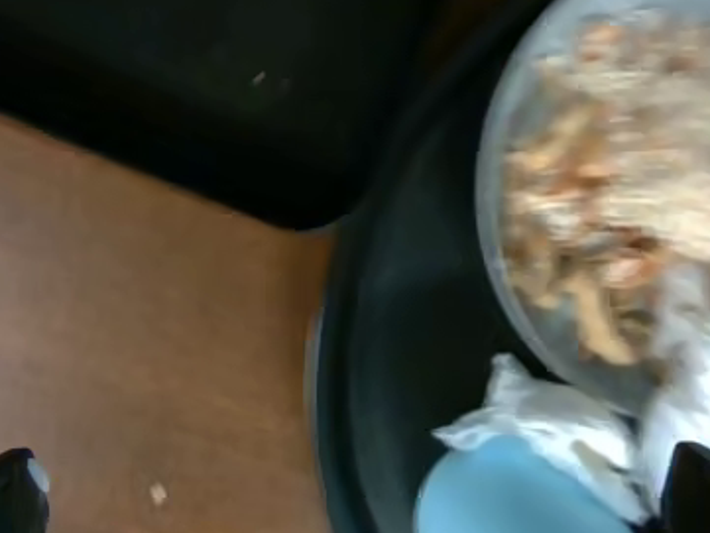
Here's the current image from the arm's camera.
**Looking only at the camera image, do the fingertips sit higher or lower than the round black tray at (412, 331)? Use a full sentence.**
In the camera image, the fingertips appear lower than the round black tray at (412, 331).

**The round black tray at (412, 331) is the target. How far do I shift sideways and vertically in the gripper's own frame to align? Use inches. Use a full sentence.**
The gripper should go 0.8 inches to the right and 2.6 inches down.

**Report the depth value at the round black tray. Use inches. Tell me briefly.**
10.0 inches from the camera.

